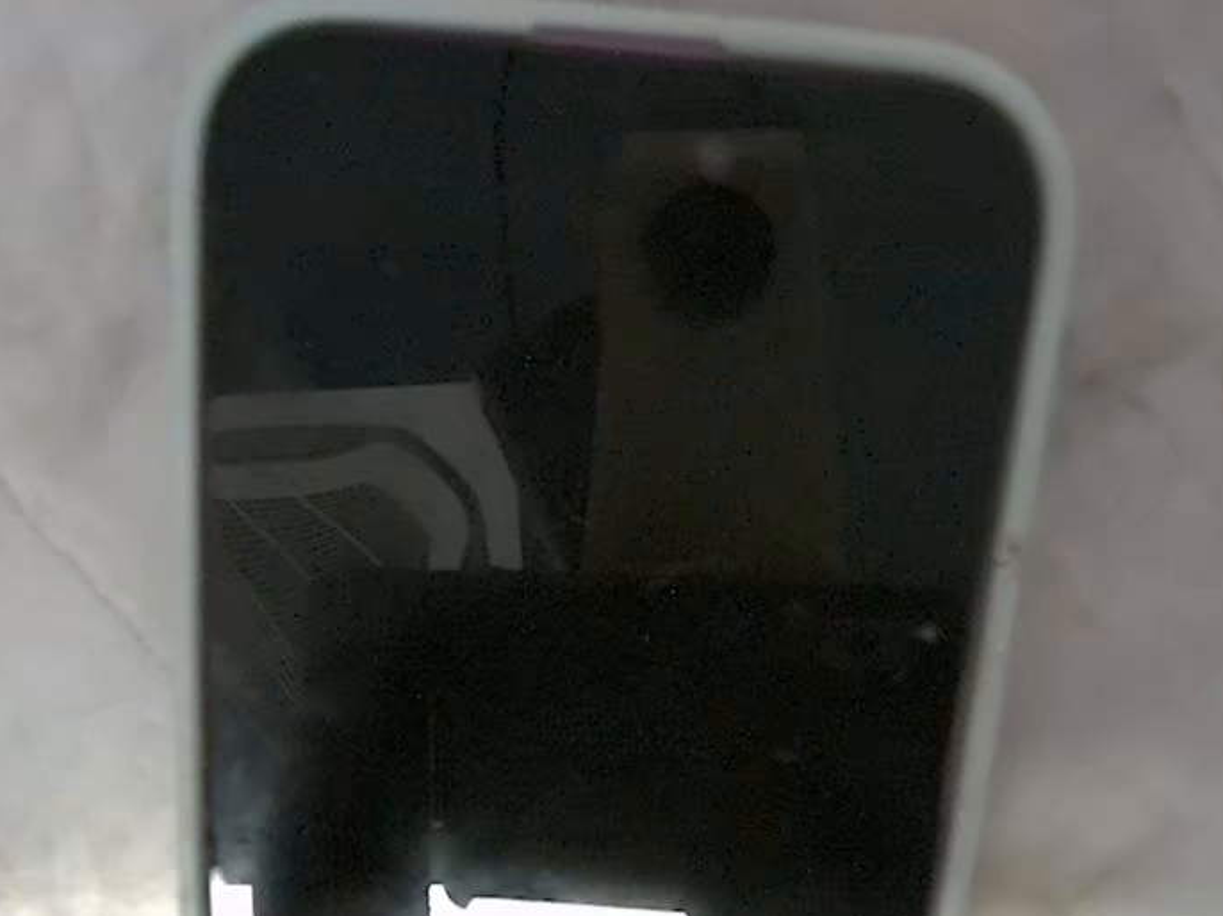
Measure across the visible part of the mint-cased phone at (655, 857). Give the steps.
Real size ≈ 7.2 cm
Opposite edges: (194, 810), (960, 889)
Apparent size = sqrt((960 - 194)^2 + (889 - 810)^2) = 770 px
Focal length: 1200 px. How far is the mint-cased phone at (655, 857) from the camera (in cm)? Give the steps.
Distance = focal length * real size / apparent size = 1200 * 7.2 / 770 = 11.2 cm
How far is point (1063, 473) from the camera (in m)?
0.113
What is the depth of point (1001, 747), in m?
0.120
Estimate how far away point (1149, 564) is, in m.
0.115
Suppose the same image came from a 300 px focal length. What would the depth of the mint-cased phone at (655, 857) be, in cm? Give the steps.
Distance = focal length * real size / apparent size = 300 * 7.2 / 770 = 2.8 cm
